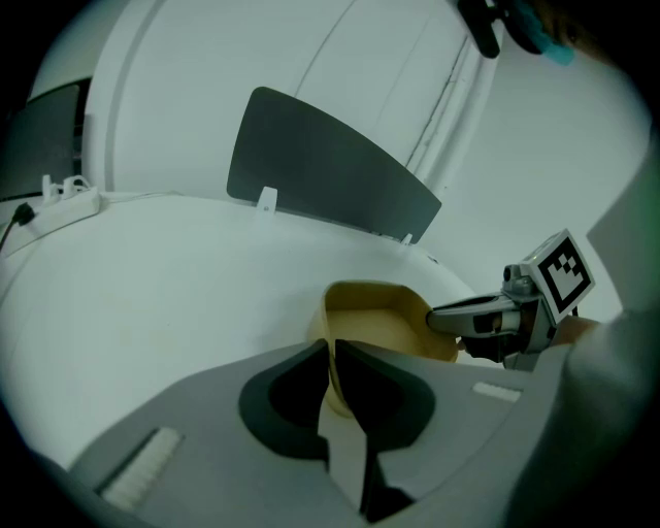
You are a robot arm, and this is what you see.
Input: camera to the surface at (x=196, y=178) distance pls
Output: 29.9cm.
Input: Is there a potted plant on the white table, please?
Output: No, there isn't.
Input: the depth at the dark panel @ (x=330, y=170)?
Output: 34.5cm.
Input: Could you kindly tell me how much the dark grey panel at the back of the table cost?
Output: I'm sorry, but I can't tell its price from the photo.
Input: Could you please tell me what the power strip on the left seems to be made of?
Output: White plastic
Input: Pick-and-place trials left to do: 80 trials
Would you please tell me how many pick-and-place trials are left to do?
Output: There are 80 trials left to do.
